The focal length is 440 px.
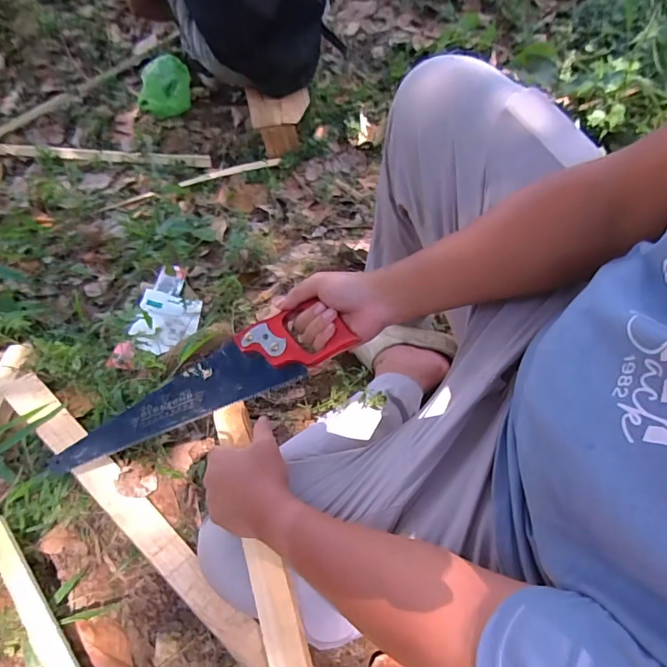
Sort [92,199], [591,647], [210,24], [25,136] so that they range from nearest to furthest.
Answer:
[591,647]
[210,24]
[92,199]
[25,136]

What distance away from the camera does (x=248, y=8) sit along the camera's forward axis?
1.36 meters

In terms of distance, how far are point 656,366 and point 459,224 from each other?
33.3 centimetres

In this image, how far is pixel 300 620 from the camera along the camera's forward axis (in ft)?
1.43

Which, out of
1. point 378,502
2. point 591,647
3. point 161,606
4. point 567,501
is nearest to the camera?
point 591,647

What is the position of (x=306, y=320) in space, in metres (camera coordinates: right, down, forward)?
(-0.032, -0.012, 0.542)

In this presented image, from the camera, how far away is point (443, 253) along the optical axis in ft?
1.55

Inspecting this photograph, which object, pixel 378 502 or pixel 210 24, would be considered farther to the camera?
pixel 210 24

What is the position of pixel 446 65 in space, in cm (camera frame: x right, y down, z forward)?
(12.9, -29.9, 54.3)

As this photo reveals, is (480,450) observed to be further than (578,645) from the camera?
Yes

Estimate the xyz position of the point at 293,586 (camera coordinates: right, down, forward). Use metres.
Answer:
(-0.044, 0.281, 0.457)

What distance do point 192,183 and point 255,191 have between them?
261mm

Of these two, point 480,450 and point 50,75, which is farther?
point 50,75

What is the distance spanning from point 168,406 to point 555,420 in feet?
1.54

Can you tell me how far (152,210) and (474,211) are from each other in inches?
43.95

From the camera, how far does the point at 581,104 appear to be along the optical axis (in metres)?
1.27

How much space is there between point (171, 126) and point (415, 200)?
4.723 feet

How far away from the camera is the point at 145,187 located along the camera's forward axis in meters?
1.54

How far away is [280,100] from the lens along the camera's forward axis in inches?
59.81

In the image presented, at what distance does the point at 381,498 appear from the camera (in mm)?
454

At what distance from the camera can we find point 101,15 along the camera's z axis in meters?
1.94

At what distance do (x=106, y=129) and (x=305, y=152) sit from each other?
0.78 meters

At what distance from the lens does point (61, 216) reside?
4.824 ft
